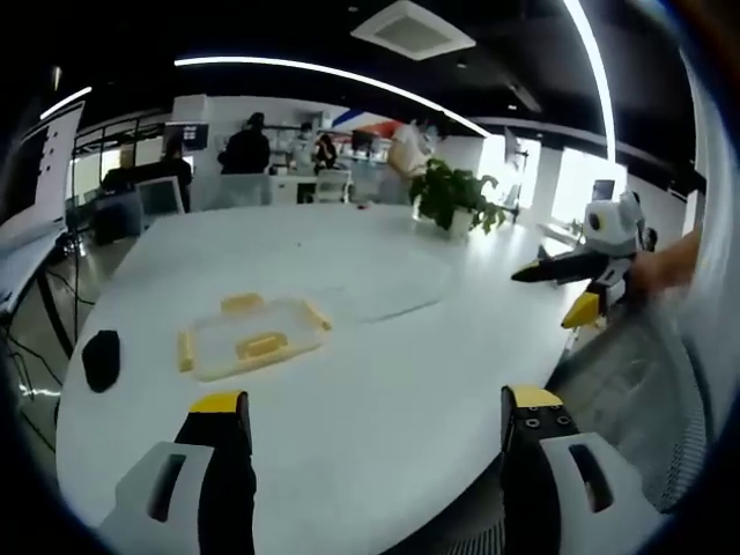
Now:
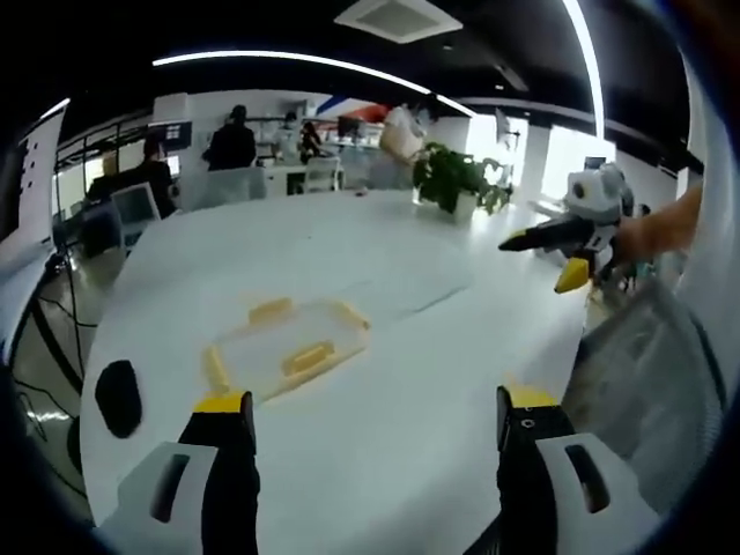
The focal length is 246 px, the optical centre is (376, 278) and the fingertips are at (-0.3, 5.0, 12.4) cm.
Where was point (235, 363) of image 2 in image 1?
[203, 343]
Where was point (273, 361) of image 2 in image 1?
[235, 346]
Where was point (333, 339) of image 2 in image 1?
[287, 332]
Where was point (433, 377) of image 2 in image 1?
[380, 380]
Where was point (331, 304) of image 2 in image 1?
[297, 304]
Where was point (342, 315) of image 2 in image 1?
[305, 314]
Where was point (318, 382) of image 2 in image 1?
[272, 369]
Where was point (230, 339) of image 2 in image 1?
[206, 325]
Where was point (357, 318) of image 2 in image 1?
[318, 318]
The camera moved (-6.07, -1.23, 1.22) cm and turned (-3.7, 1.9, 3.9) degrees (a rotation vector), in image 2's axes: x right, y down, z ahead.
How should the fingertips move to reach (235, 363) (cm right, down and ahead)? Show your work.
Same point in image 1: (203, 343)
Lens distortion: too large to triangulate
Depth ≈ 22.9 cm
Right of the camera ≈ -15.6 cm
Down from the camera ≈ 9.4 cm
From the fingertips = (right, down, depth) − fingertips = (-15.6, 9.4, 22.9) − (-0.3, 5.0, 12.4) = (-15.3, 4.4, 10.5) cm
Between the fingers? no
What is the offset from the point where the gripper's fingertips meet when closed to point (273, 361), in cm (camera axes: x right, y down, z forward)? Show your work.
Same point in image 1: (235, 346)
Lens distortion: too large to triangulate
Depth ≈ 24.2 cm
Right of the camera ≈ -11.3 cm
Down from the camera ≈ 9.1 cm
From the fingertips = (right, down, depth) − fingertips = (-11.3, 9.1, 24.2) − (-0.3, 5.0, 12.4) = (-11.0, 4.1, 11.8) cm
Between the fingers? no
